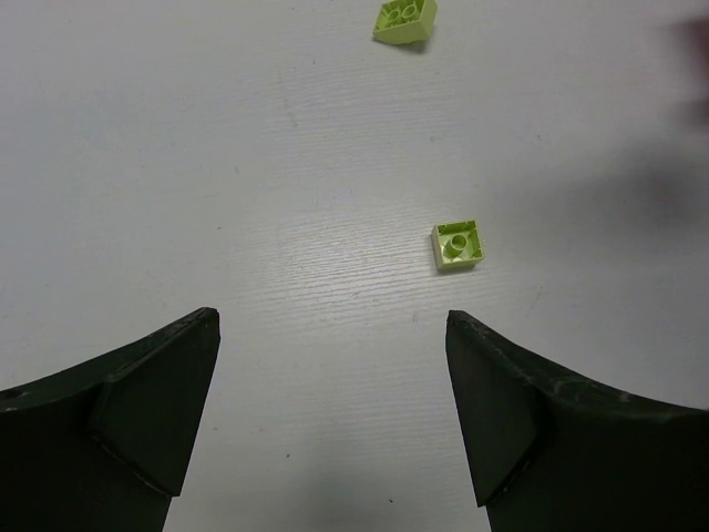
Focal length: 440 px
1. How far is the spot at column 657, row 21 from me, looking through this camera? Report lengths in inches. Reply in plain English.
15.2 inches, roughly.
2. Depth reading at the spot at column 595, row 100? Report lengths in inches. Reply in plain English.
14.7 inches.
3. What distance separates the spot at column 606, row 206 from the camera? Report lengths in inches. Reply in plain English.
Depth: 13.9 inches.
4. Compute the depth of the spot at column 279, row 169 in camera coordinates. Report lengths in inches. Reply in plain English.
It's roughly 14.4 inches from the lens.
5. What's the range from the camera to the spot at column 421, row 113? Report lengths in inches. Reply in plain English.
That's 14.7 inches.
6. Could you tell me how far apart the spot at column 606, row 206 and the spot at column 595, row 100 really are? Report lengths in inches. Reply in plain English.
Straight line: 3.8 inches.
